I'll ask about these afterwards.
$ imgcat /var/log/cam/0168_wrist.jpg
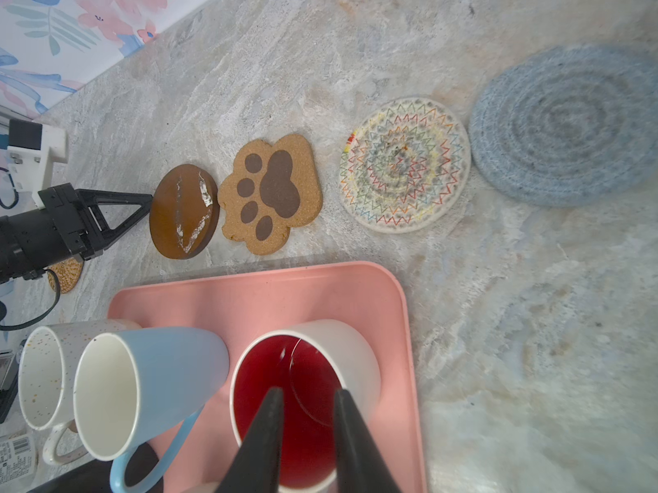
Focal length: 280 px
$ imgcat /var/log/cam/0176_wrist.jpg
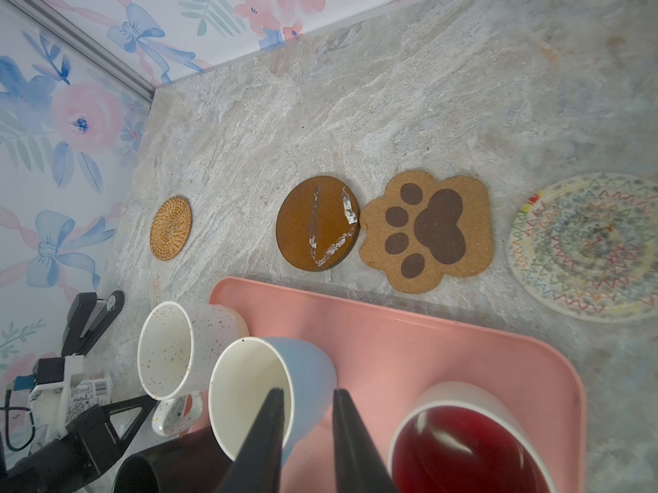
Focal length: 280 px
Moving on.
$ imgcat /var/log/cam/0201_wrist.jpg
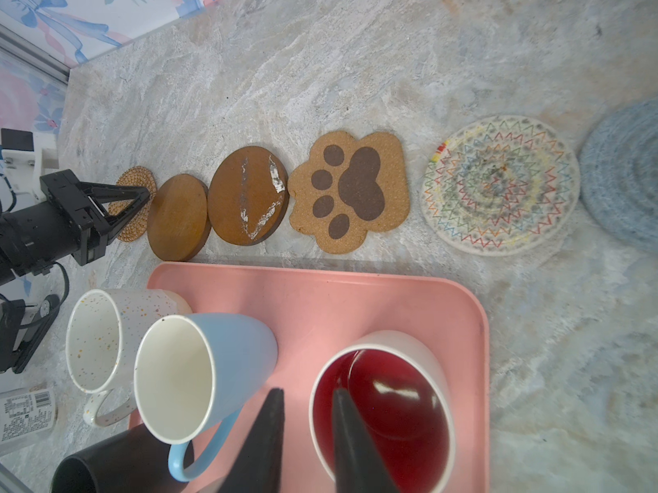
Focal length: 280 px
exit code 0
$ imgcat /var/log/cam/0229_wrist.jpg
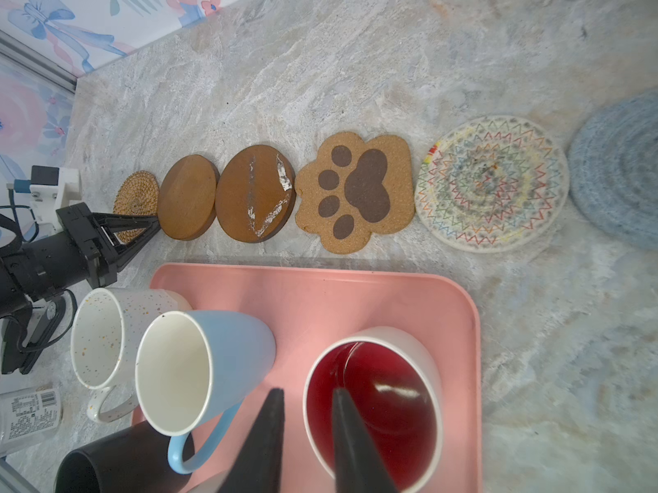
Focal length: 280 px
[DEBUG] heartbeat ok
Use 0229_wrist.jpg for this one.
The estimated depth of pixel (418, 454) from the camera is 17.9 cm.
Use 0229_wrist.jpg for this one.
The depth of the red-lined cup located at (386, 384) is 23.7 cm.
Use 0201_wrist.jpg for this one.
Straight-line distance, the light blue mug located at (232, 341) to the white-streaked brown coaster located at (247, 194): 16.6 cm.
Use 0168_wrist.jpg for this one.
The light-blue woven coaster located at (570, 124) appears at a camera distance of 19.7 cm.
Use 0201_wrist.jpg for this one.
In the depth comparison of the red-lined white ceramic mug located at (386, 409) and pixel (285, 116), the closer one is the red-lined white ceramic mug located at (386, 409).
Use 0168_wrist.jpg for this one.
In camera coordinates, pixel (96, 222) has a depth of 29.8 cm.
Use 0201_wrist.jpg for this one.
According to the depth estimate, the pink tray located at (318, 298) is 27.4 cm from the camera.
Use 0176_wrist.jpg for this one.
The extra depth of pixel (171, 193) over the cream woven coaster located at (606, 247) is 27.6 cm.
